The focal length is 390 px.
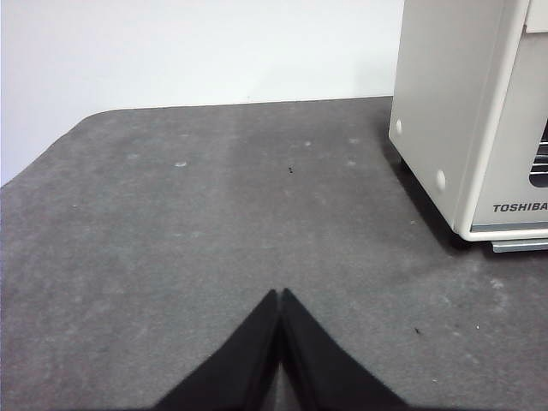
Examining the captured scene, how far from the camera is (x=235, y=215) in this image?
392 mm

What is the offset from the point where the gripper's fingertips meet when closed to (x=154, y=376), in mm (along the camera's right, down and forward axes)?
(-79, 76, 119)

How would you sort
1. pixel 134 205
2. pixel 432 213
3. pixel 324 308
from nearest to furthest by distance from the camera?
1. pixel 324 308
2. pixel 432 213
3. pixel 134 205

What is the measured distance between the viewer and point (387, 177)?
0.448 m

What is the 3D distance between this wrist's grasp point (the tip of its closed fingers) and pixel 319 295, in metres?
0.177

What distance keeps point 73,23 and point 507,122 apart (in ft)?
2.079

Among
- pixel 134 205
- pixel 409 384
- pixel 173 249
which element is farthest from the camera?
pixel 134 205

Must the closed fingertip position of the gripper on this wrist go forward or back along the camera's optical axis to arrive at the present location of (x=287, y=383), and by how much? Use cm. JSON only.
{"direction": "forward", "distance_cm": 11.3}

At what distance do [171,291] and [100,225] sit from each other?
0.132 meters

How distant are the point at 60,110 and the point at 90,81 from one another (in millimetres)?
78

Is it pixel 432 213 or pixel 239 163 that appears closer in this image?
pixel 432 213

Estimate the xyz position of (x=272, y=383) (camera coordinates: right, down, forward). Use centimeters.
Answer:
(-0.2, 4.7, 10.3)

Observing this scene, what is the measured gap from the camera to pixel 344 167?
473 mm

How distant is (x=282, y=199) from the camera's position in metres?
0.415

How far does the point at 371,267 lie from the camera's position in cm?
31.9

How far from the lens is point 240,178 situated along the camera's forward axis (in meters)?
0.459

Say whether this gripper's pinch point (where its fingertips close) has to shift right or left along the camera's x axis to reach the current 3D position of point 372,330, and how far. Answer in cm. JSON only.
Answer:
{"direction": "right", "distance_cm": 6.2}

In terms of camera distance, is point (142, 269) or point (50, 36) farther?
point (50, 36)

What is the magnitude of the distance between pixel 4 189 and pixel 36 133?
286 mm

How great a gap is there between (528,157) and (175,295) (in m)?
0.272

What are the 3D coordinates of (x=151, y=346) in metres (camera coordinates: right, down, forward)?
(-0.086, 0.094, 0.261)

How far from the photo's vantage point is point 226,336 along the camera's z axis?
26.5cm

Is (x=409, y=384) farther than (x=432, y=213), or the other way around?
(x=432, y=213)

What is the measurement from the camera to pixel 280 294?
0.270 metres

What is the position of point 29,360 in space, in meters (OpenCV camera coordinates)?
(-0.164, 0.101, 0.255)

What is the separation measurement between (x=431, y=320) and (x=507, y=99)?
0.153m

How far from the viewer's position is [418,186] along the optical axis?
0.427 metres
